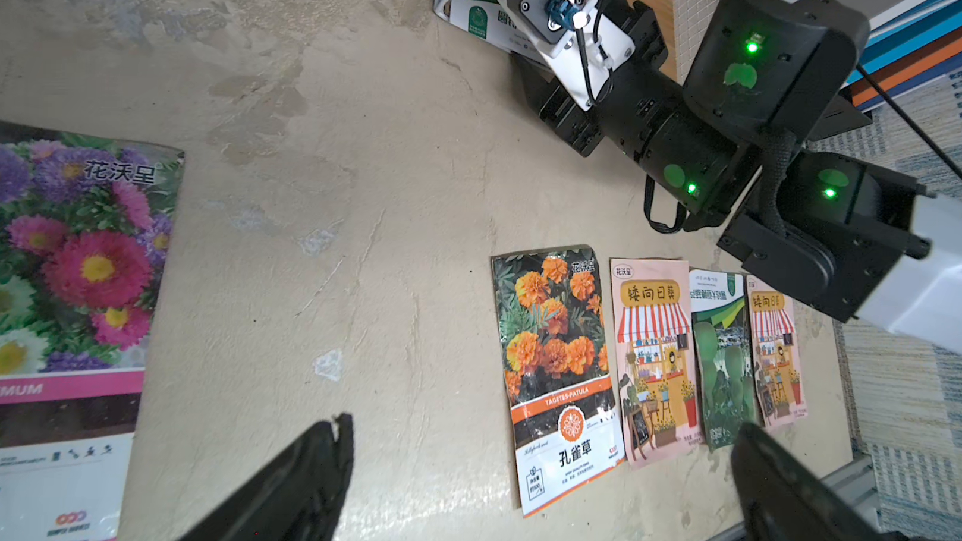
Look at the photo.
From the tips of the fingers, how far is it to the aster seed packet at (67, 302)? Spell it out.
Answer:
Twenty-three centimetres
